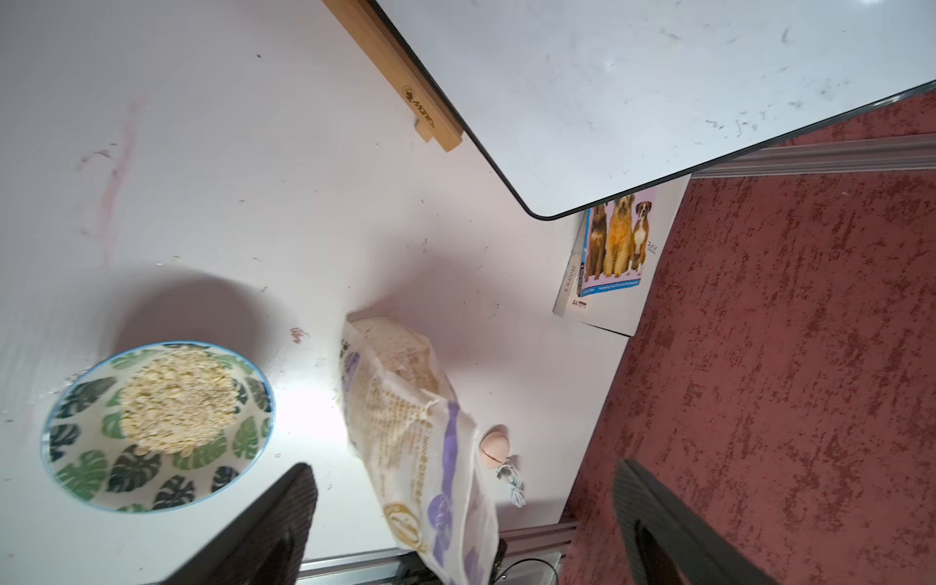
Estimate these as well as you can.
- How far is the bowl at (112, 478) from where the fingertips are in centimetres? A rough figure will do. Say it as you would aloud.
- twenty-nine centimetres
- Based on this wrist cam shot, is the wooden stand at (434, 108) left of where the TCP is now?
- yes
